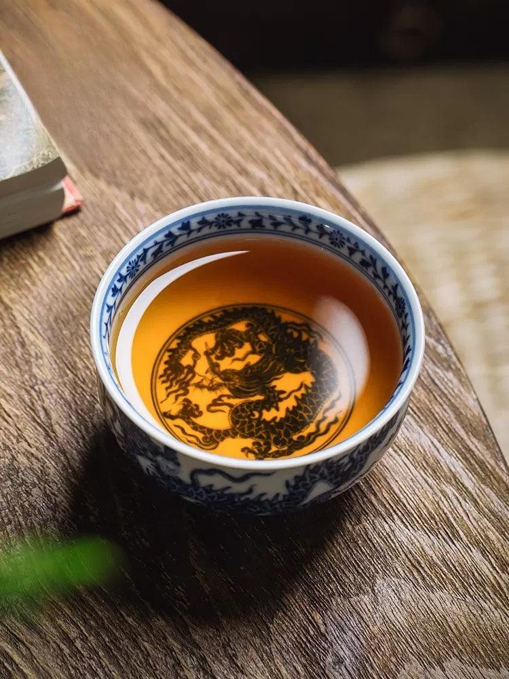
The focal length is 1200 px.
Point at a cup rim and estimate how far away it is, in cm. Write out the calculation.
Location: (239, 462)
Edges: (90, 328), (421, 347)
Apparent size = √((421 − 90)² + (347 − 328)²) = 332 px
Actual size ≈ 8.5 cm
Distance = focal length × actual size ÷ apparent size = 1200 × 8.5 ÷ 332 = 30.7 cm
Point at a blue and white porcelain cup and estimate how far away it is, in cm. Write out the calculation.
Location: (234, 471)
Edges: (245, 512), (264, 199)
Apparent size = √((264 − 245)² + (512 − 199)²) = 314 px
Actual size ≈ 8.0 cm
Distance = focal length × actual size ÷ apparent size = 1200 × 8.0 ÷ 314 = 30.6 cm
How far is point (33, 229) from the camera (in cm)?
39.1
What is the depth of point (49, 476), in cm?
34.0
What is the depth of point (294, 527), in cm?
33.3
